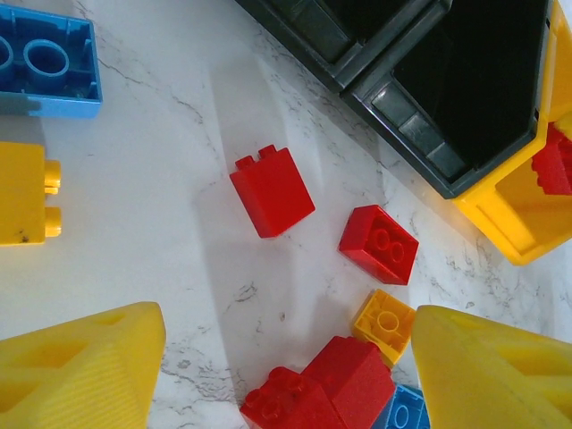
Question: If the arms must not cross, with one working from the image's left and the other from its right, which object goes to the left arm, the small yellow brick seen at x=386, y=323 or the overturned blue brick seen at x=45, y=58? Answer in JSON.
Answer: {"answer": "the overturned blue brick"}

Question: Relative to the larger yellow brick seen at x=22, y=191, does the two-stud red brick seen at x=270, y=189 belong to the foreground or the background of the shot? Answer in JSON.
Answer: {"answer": "the background"}

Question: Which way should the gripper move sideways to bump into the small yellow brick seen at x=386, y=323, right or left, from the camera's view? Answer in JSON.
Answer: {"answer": "right"}

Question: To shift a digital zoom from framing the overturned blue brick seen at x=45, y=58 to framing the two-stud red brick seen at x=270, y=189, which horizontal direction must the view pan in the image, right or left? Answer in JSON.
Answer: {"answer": "right"}

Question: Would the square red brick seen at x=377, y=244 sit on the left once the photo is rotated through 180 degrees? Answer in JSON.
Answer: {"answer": "yes"}

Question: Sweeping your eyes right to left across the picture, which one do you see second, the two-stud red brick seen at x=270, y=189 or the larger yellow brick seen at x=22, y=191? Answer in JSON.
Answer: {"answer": "the larger yellow brick"}

